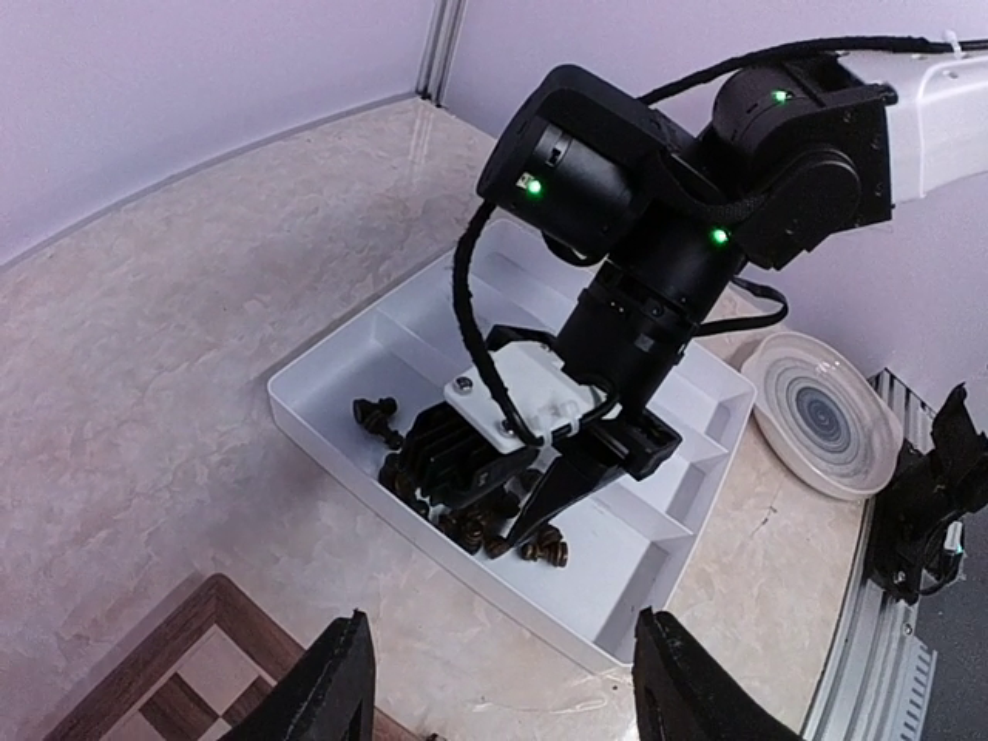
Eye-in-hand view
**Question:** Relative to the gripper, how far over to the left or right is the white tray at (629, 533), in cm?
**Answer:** right: 8.8

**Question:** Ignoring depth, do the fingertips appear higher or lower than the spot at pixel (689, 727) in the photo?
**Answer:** higher

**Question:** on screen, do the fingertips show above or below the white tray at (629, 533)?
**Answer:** below

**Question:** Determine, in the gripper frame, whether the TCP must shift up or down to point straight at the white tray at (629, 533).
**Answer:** down

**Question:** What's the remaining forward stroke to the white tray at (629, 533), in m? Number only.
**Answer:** 0.198

